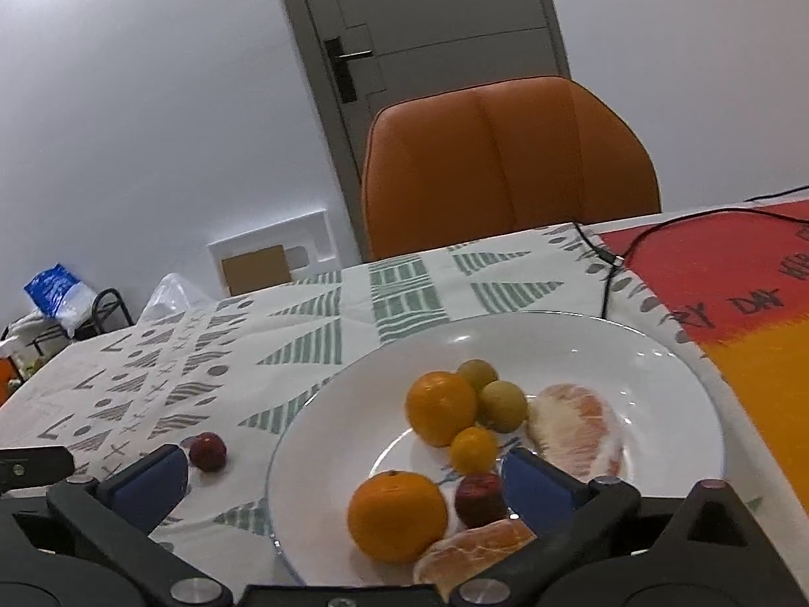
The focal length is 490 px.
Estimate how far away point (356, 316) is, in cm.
42.8
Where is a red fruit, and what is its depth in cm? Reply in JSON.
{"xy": [208, 454], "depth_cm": 29.4}
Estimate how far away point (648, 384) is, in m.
0.210
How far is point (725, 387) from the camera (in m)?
0.201
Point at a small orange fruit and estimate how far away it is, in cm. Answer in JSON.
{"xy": [472, 451], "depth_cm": 22.1}
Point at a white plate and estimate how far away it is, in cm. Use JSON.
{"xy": [351, 433], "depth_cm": 26.3}
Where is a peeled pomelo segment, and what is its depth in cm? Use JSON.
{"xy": [574, 427], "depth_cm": 21.3}
